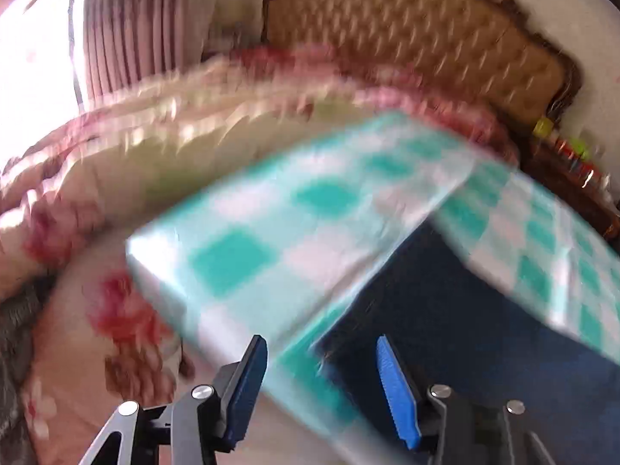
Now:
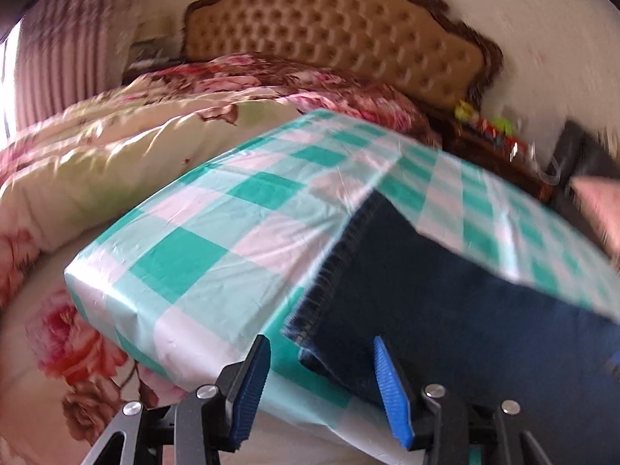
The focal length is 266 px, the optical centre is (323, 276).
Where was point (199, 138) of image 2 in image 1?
[273, 129]
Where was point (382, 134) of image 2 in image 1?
[456, 147]
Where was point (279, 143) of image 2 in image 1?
[349, 148]
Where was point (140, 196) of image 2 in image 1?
[207, 180]
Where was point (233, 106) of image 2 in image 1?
[310, 99]
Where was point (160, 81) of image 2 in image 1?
[239, 65]
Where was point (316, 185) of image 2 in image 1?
[377, 199]
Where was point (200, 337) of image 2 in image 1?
[237, 336]
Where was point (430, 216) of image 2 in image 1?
[487, 245]
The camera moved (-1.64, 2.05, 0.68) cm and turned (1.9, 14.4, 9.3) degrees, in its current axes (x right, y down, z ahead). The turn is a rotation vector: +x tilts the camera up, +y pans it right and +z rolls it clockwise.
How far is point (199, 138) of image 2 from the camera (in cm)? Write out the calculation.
Match in image 1: (273, 129)
Lens distortion: too large to triangulate
Estimated depth ≈ 36.5 cm
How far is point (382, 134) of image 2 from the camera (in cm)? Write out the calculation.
Match in image 1: (456, 147)
Lens distortion: too large to triangulate
Estimated depth ≈ 47.2 cm
